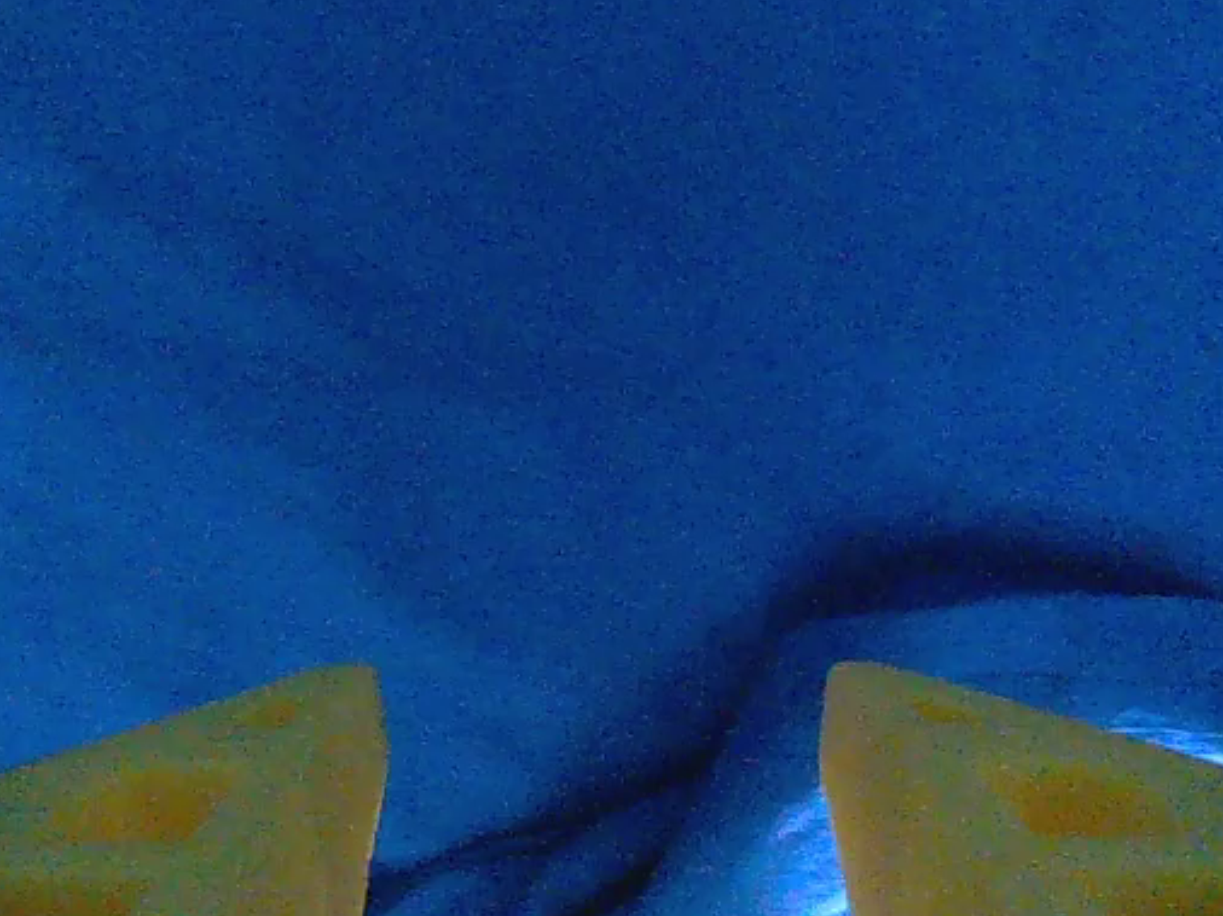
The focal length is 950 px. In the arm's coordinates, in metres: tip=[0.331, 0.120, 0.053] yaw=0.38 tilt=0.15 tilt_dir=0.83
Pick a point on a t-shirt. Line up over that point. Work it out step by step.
T-shirt: at (537, 131)
Going straight down, the gripper lands at: (562, 499)
Offset right in the picture ≈ -0.002 m
Offset up in the picture ≈ 0.050 m
Picture right, in the arm's axes = (cos(yaw), sin(yaw)) = (cos(0.38), sin(0.38)) = (0.929, 0.371)
Picture up, in the arm's axes = (-sin(yaw), cos(yaw)) = (-0.371, 0.929)
Move = offset right × picture right + offset up × picture up = -0.002 × (0.929, 0.371) + 0.050 × (-0.371, 0.929) = (-0.020, 0.046) m
New position = tip + move = (0.331, 0.120) + (-0.020, 0.046) = (0.311, 0.166) m
Length of the move = √((-0.020)² + 0.046²) = 0.050 m
Lined up before the move (within 0.02 m)? 0.050 ≥ 0.02, so no
